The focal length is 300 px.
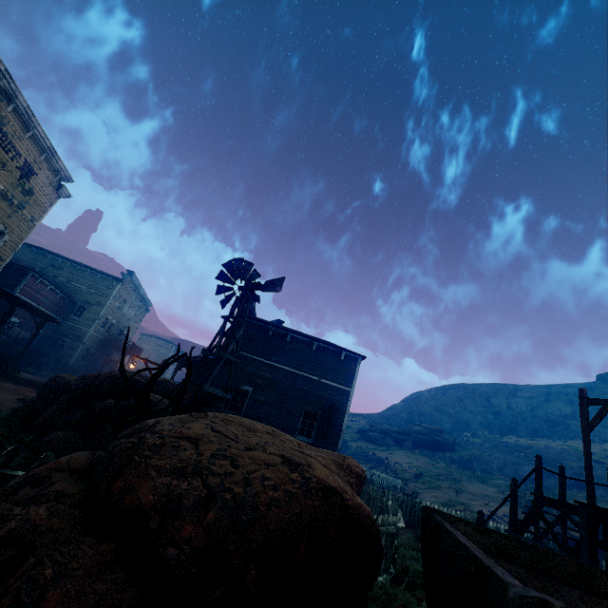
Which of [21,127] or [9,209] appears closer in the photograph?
[21,127]

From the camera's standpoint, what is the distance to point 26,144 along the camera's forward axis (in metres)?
17.3

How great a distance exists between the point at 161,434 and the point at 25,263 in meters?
33.2

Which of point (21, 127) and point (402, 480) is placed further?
point (402, 480)

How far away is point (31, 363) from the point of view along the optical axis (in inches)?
1009

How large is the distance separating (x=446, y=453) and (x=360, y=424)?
22033 mm

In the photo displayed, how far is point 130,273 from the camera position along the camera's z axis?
3547 cm

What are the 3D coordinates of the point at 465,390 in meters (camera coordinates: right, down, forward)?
(37.70, 20.23, 70.75)

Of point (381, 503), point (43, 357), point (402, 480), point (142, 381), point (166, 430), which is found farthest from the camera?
point (402, 480)

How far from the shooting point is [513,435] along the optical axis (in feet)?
177

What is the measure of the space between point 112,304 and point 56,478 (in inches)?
1522

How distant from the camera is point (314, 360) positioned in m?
18.0

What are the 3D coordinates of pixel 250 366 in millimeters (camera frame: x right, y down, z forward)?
(-3076, 3566, 17422)

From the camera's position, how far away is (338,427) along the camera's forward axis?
16.8 meters

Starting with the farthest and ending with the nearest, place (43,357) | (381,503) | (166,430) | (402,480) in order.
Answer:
(402,480), (43,357), (381,503), (166,430)

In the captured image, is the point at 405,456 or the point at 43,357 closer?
the point at 43,357

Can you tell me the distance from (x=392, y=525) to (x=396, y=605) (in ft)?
4.16

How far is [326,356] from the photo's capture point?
1819 centimetres

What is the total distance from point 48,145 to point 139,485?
979 inches

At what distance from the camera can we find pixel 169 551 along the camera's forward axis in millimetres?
1130

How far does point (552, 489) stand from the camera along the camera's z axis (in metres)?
35.0

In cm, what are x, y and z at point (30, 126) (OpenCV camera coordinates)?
(-1529, -992, 1702)

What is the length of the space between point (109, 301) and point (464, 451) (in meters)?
53.7
